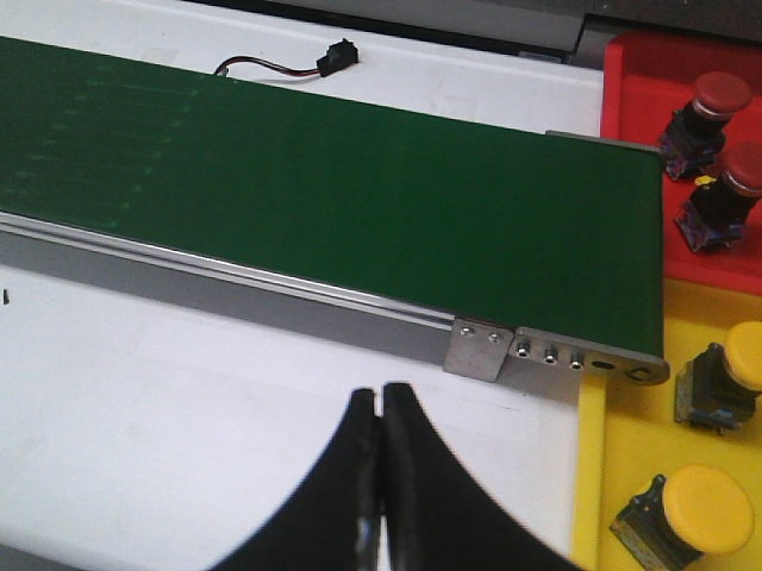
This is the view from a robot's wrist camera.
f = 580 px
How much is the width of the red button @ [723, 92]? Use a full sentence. Measured across, the red button @ [723, 92] comes to 37 millimetres.
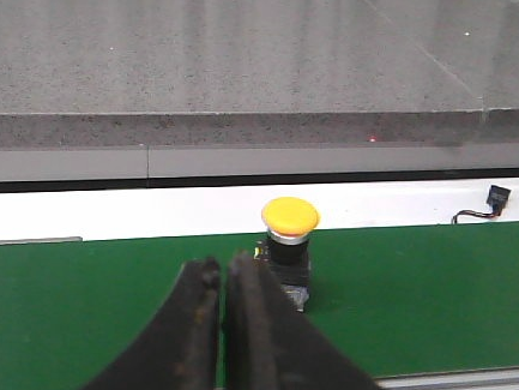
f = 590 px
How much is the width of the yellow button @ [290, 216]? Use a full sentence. Measured across, the yellow button @ [290, 216] comes to 37 millimetres.
